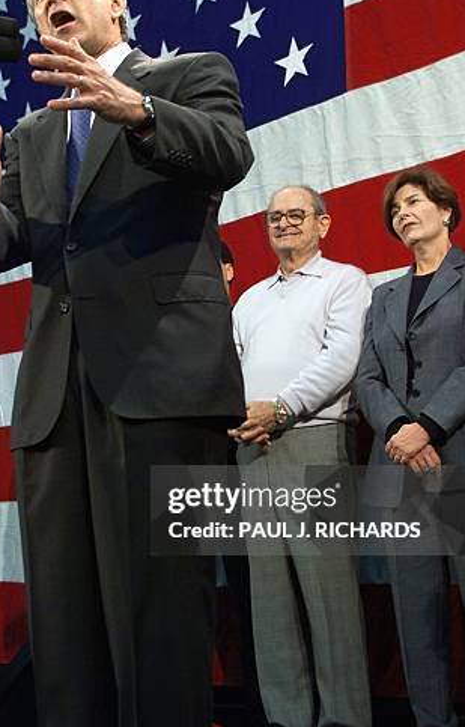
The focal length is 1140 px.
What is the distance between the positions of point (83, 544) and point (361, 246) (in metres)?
2.11

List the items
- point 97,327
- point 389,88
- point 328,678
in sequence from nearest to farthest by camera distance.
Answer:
point 97,327
point 328,678
point 389,88

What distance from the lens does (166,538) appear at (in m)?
1.44

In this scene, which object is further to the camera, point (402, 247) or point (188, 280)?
point (402, 247)

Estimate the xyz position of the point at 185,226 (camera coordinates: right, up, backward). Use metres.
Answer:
(-0.06, 0.18, -1.50)

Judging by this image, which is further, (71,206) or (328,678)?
(328,678)

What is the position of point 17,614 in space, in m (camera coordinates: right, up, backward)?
(-0.79, -0.92, -4.19)

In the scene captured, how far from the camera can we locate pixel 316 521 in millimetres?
2987

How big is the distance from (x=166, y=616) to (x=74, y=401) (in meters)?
0.30

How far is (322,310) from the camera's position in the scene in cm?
308

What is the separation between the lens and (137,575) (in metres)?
1.39

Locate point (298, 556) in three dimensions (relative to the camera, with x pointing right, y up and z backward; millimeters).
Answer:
(170, -495, -2942)

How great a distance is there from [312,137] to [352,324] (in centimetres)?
78

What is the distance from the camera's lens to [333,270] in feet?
10.3

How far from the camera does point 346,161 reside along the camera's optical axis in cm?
344

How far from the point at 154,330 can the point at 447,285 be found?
1.47 m

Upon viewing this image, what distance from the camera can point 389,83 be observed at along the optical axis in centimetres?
335

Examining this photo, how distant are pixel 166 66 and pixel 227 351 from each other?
0.40m

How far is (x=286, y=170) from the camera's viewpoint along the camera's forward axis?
3.60 metres

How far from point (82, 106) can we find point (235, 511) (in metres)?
1.91

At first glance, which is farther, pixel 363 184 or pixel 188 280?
pixel 363 184

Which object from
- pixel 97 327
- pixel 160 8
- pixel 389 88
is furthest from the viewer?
pixel 160 8

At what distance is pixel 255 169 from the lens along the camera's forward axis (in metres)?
3.70
